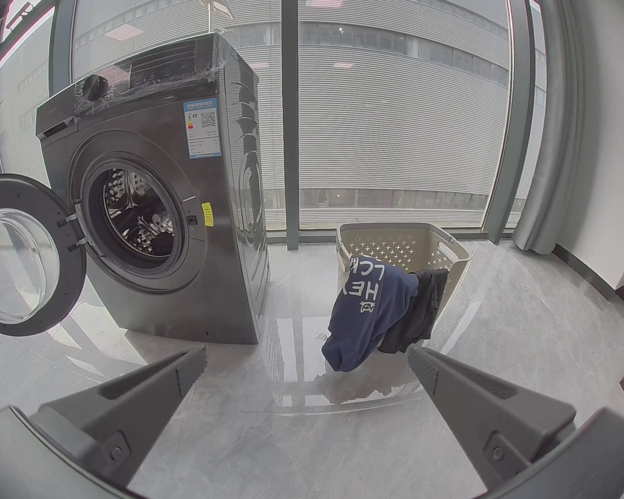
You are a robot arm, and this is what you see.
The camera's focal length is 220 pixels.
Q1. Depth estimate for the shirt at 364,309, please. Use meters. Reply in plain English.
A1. Its depth is about 0.487 metres.

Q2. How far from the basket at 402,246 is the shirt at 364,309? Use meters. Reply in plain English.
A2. Just about 0.387 metres.

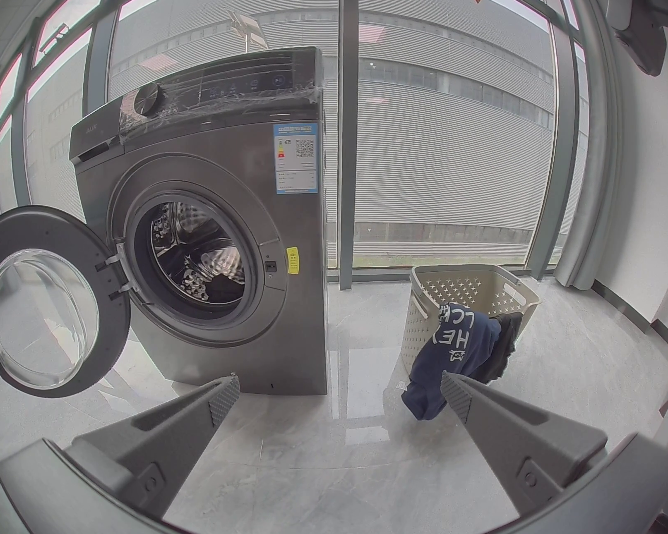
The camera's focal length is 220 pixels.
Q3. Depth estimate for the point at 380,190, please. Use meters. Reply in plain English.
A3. Its depth is about 1.119 metres.

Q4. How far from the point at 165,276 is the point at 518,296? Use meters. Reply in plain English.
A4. Just about 1.075 metres.

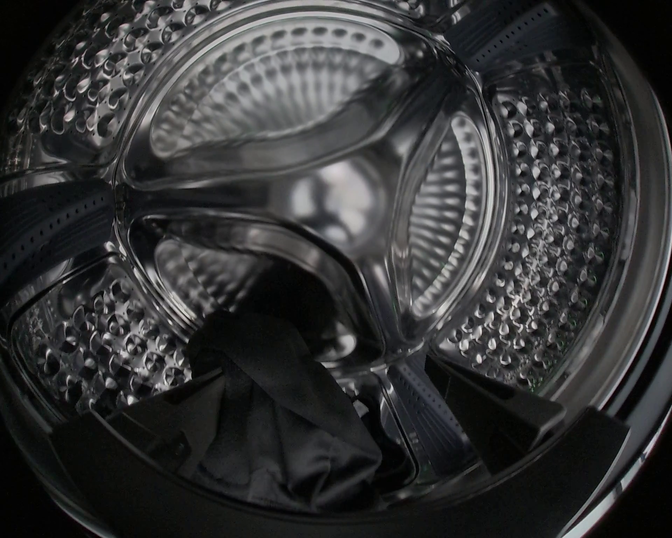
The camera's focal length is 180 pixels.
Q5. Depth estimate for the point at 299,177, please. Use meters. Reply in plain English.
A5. Its depth is about 0.139 metres.

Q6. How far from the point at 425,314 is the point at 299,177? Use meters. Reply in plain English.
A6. Just about 0.244 metres.

